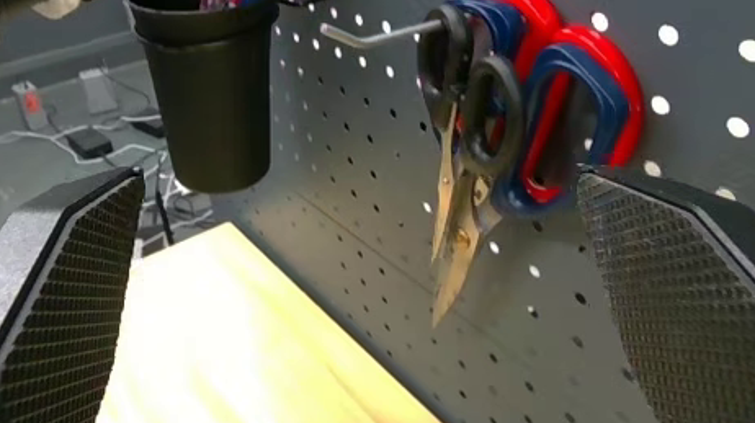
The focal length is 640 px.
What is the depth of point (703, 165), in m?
0.19
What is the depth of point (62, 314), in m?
0.07
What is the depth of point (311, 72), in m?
0.39
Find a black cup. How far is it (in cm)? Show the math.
Pixel: (208, 54)
Opposite edges: (155, 93), (268, 68)
Size in pixels = sqrt((268 - 155)^2 + (93 - 68)^2) = 116 px
Real size: about 6.3 cm
Depth = focal length * real size / size in pixels = 640 * 6.3 / 116 = 34.8 cm
